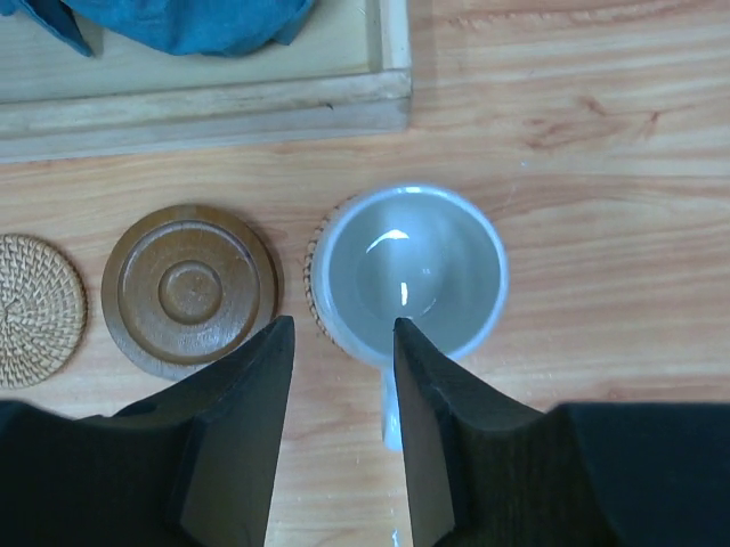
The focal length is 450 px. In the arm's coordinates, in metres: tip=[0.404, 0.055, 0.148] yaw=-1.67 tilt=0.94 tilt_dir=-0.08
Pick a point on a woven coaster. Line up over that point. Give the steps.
Woven coaster: pixel (41, 290)
Going straight down, the gripper lands at: (348, 323)
Gap right in the picture ≈ -0.199 m
Gap up in the picture ≈ 0.015 m
Picture right, in the arm's axes = (cos(yaw), sin(yaw)) = (cos(-1.67), sin(-1.67)) = (-0.099, -0.995)
Picture up, in the arm's axes = (-sin(yaw), cos(yaw)) = (0.995, -0.099)
Move = gap right × picture right + gap up × picture up = -0.199 × (-0.099, -0.995) + 0.015 × (0.995, -0.099) = (0.035, 0.197) m
Goal = tip + move = (0.404, 0.055) + (0.035, 0.197) = (0.439, 0.252) m
Length of the move = √(0.035² + 0.197²) = 0.200 m
Lined up before the move (within 0.02 m)? 0.200 ≥ 0.02, so no
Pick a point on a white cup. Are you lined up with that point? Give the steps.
White cup: pixel (408, 251)
Going straight down, the gripper lands at: (348, 323)
Gap right in the picture ≈ 0.032 m
Gap up in the picture ≈ 0.040 m
Picture right, in the arm's axes = (cos(yaw), sin(yaw)) = (cos(-1.67), sin(-1.67)) = (-0.099, -0.995)
Picture up, in the arm's axes = (-sin(yaw), cos(yaw)) = (0.995, -0.099)
Move = gap right × picture right + gap up × picture up = 0.032 × (-0.099, -0.995) + 0.040 × (0.995, -0.099) = (0.037, -0.036) m
Goal = tip + move = (0.404, 0.055) + (0.037, -0.036) = (0.441, 0.019) m
Length of the move = √(0.037² + (-0.036)²) = 0.052 m
Lined up (within 0.02 m)? 0.052 ≥ 0.02, so no
